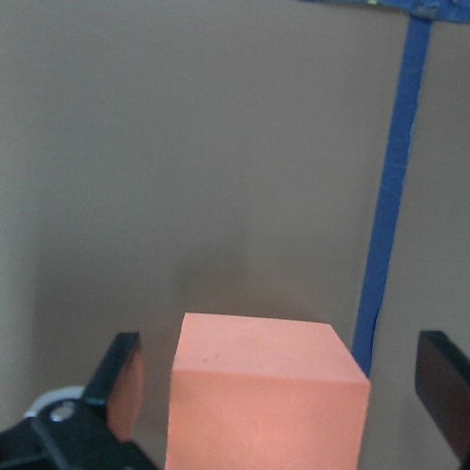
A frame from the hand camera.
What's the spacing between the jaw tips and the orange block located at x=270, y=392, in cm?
2.2 cm
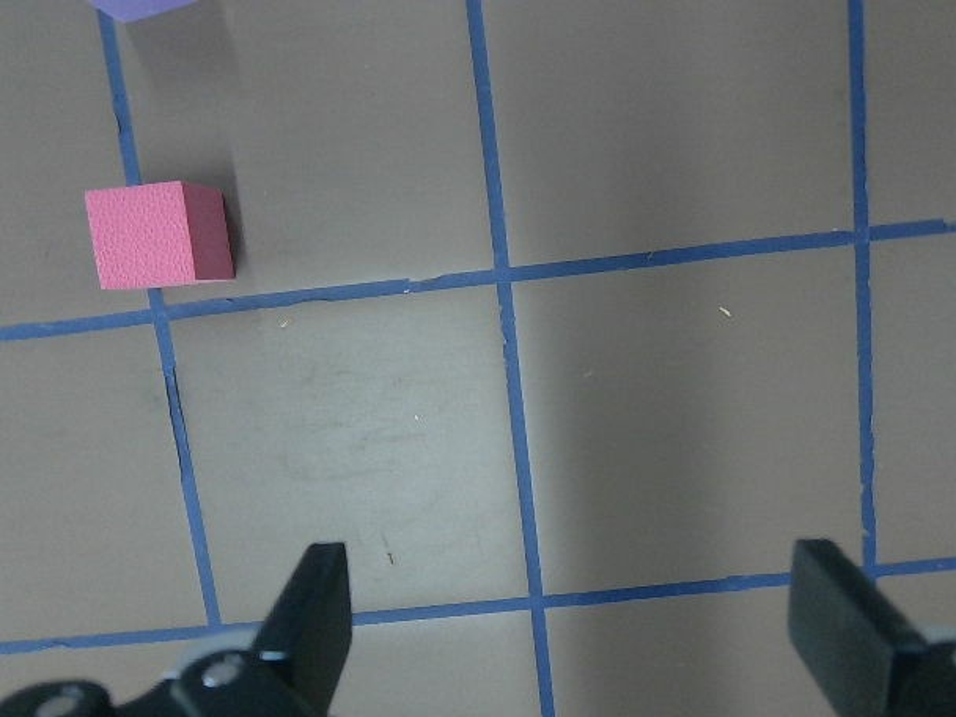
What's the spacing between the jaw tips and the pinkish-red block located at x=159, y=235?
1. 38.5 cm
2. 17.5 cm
1.
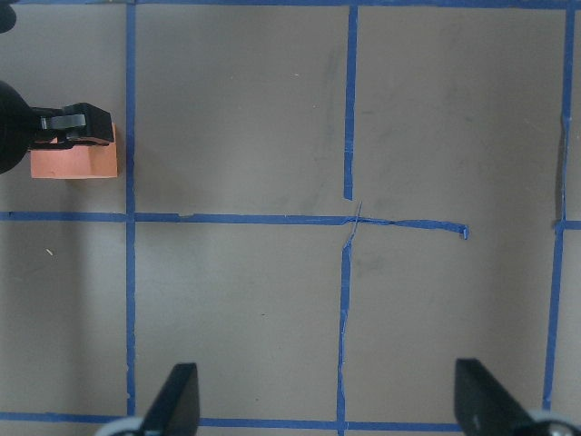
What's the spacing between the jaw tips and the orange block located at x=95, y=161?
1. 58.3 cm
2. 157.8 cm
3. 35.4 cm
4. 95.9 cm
3.
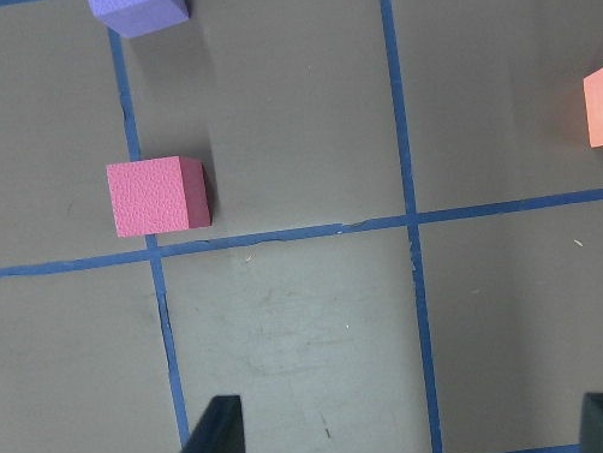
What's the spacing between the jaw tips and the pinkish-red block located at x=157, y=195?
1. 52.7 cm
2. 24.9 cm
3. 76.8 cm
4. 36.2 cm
4.
